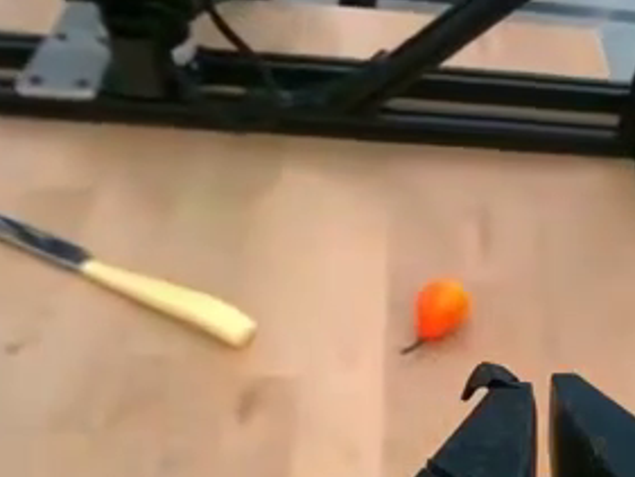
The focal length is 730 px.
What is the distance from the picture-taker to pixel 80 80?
55.1cm

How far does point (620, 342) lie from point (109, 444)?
0.935 ft

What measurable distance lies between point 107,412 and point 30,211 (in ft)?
0.526

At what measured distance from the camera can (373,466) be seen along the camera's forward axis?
0.367 m

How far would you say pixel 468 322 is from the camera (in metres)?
0.427

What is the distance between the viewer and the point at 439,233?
476mm

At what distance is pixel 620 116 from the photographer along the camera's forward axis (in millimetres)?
541

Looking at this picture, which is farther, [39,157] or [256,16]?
[256,16]

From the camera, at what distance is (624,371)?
39.8cm

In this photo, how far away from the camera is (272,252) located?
1.537 feet

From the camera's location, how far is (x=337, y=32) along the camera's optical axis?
61.7cm

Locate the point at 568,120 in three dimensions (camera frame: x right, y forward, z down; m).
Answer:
(0.188, 0.532, -0.089)

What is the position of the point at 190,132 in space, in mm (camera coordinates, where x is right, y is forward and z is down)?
(-85, 547, -74)

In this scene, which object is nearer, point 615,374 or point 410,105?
point 615,374

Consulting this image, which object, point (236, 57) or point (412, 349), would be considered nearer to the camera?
point (412, 349)

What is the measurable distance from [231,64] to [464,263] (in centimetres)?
23.7

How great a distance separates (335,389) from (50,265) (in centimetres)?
18.7

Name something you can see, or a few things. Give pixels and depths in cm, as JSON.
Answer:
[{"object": "short stem", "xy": [412, 349], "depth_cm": 41.5}]
